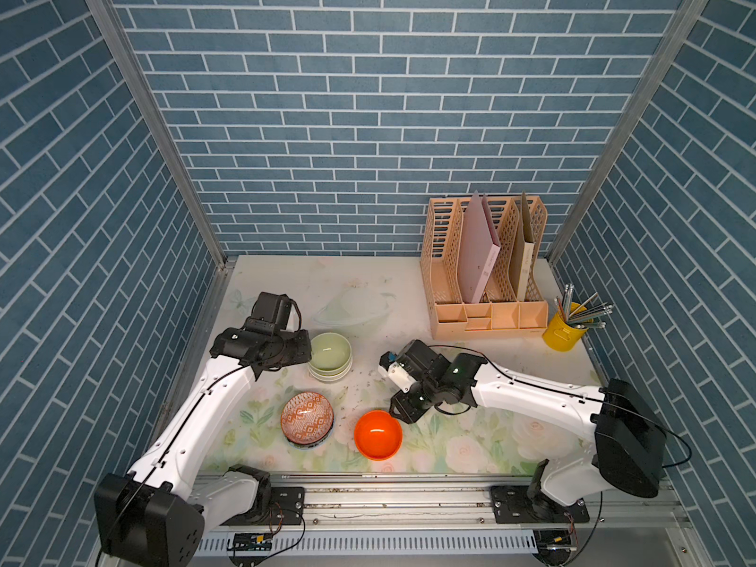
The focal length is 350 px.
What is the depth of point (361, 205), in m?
1.100
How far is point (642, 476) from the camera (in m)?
0.424
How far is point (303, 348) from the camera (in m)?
0.704
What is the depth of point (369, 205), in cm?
110.6
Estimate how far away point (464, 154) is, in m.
0.969
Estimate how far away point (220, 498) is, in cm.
53.4
